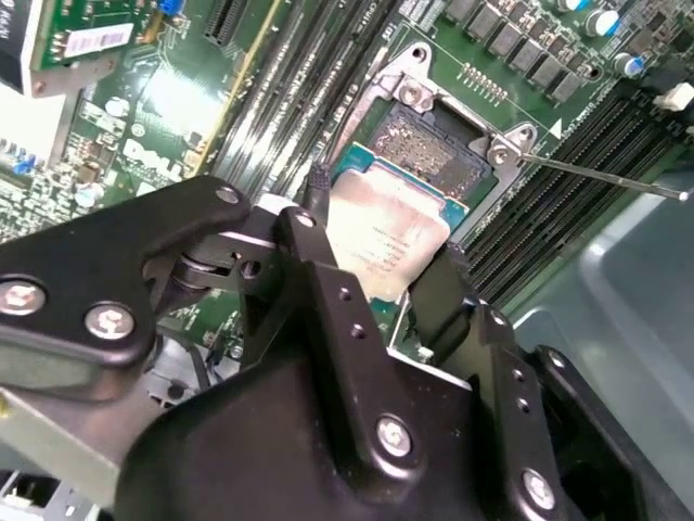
> Check: the cpu at <388, 234> nearer than 300 mm to camera?
yes
> How far does the camera sit from the open socket at <429, 141>?
179 mm
> Tell me if the spot at pixel <549, 67> is beyond 300 mm from the camera.
no
> How much more distant than the spot at pixel <342, 394> is the spot at pixel <523, 142>?
116 mm
> Depth of the spot at pixel <654, 303> from the viewer?
168 mm
